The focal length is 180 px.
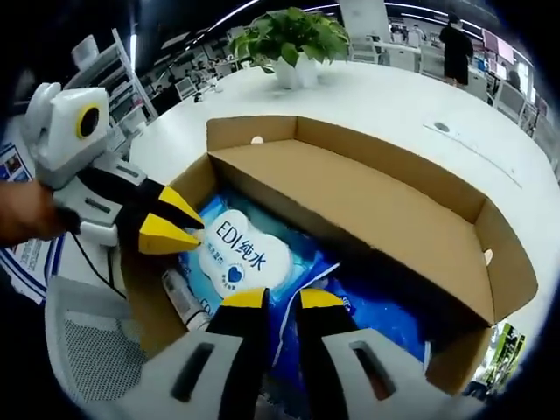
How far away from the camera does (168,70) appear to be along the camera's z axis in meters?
4.100

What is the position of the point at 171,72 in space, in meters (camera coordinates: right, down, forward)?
(-3.740, -4.613, 4.191)

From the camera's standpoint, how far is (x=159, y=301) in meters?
0.142

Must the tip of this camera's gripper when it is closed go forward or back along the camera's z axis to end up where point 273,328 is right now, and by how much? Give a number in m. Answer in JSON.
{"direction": "back", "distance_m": 0.023}

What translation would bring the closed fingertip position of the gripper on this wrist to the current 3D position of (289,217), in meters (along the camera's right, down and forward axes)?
(-0.005, -0.047, 0.015)

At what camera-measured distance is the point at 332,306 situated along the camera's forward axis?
79mm

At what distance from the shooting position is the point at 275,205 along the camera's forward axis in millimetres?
148

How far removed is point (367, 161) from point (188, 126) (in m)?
0.634

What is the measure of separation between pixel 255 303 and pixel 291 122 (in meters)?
0.250

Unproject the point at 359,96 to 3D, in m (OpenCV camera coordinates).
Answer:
(0.208, -0.293, 0.394)

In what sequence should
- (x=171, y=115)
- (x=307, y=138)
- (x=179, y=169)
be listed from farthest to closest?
(x=171, y=115) > (x=179, y=169) > (x=307, y=138)

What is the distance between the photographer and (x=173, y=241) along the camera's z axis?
117 millimetres

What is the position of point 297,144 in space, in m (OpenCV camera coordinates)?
(0.023, -0.088, 0.251)

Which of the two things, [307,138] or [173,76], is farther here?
[173,76]

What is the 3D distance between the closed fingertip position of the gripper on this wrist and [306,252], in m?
0.024

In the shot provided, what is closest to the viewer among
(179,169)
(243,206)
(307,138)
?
(243,206)

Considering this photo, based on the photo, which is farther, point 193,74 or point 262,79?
point 193,74

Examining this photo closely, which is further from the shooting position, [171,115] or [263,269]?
[171,115]

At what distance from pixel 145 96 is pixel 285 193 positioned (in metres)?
2.175

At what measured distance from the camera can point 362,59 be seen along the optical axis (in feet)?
6.856

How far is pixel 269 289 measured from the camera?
125mm

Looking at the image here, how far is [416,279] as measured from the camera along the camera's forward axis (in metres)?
0.075

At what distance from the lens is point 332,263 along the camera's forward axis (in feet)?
0.380

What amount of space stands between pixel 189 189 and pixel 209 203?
0.034 metres

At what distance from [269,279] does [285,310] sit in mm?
28

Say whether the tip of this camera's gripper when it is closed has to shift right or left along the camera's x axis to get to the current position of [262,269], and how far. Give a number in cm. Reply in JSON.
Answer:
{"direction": "left", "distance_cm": 2.6}

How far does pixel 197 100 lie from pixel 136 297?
43.37 inches
